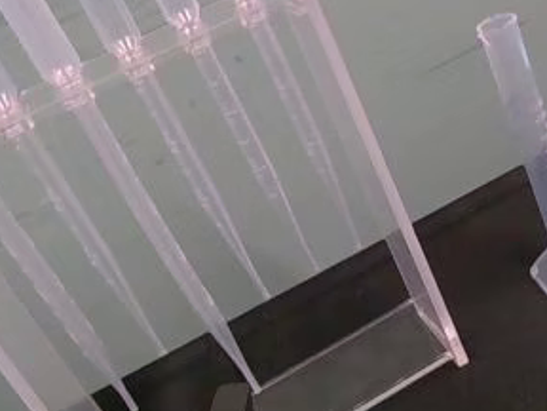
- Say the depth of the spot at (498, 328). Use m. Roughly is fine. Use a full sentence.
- The depth of the spot at (498, 328) is 0.32 metres.
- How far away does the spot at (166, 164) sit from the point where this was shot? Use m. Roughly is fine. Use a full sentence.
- Seen from the camera, the spot at (166, 164) lies at a depth of 0.62 metres.
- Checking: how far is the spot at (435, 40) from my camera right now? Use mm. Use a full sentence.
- The distance from the camera to the spot at (435, 40) is 629 millimetres.
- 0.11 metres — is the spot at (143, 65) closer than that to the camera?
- No
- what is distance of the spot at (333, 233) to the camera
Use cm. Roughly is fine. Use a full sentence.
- Along the camera's viewing axis, the spot at (333, 233) is 67 centimetres out.
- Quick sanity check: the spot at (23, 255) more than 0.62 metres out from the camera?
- No
